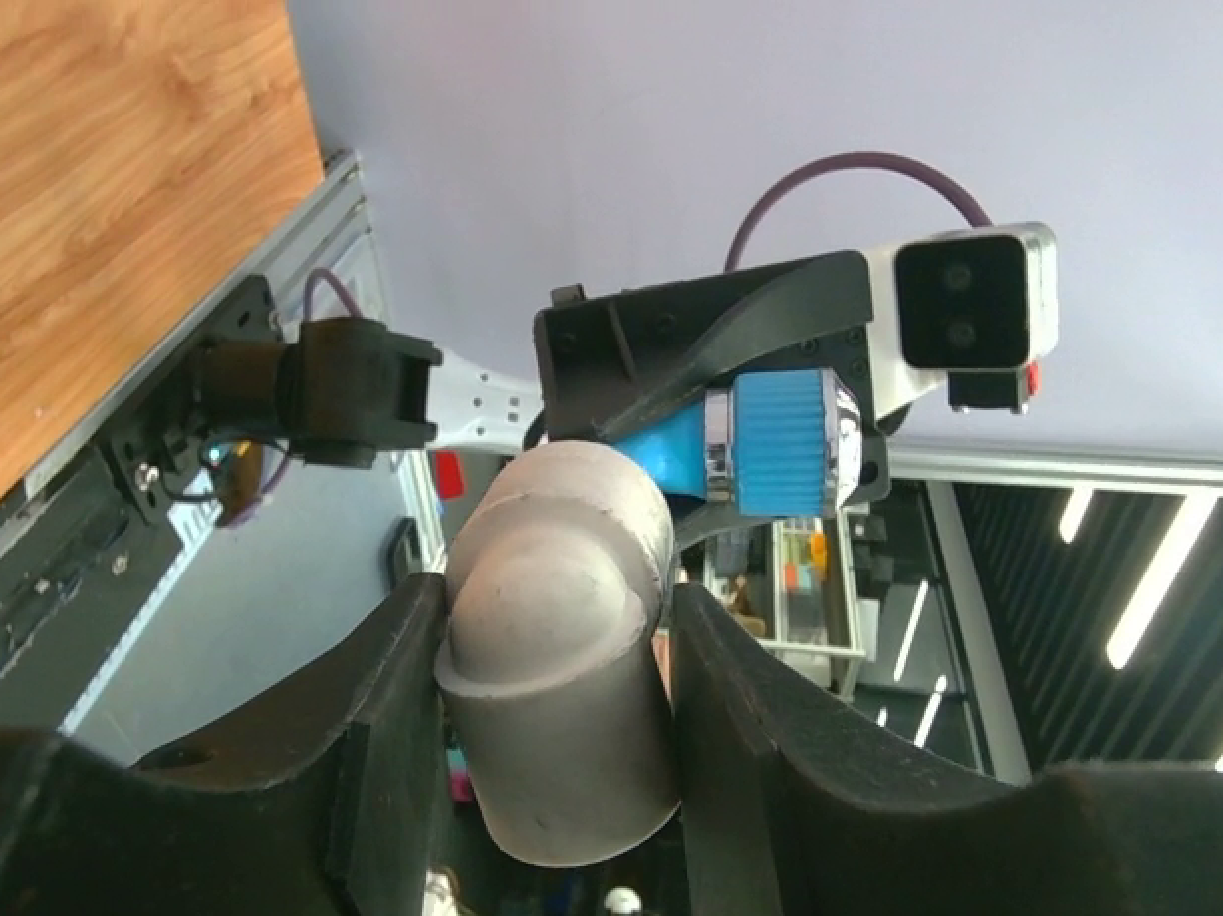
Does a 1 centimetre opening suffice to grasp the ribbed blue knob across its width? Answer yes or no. no
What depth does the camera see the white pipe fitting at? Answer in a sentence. The distance from the camera to the white pipe fitting is 12.0 centimetres.
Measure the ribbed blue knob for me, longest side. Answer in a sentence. The span of the ribbed blue knob along its longest direction is 3.5 centimetres.
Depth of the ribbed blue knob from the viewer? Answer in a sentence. The picture puts the ribbed blue knob at a depth of 20.9 centimetres.
